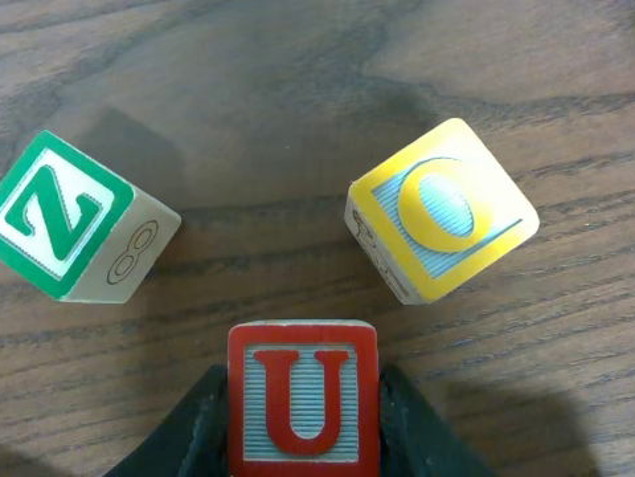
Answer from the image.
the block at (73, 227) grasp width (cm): 4.0
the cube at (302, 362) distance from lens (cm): 8.4
